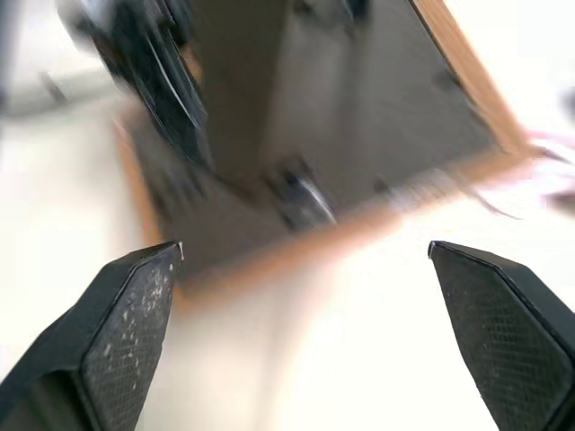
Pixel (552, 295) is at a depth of 0.067 m.
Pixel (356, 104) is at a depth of 0.159 m.
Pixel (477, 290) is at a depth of 0.080 m.
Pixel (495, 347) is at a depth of 0.073 m.
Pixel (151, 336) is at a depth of 0.079 m.
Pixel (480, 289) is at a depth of 0.079 m.
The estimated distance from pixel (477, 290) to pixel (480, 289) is 0.001 m.
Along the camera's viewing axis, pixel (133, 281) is 0.072 m out.
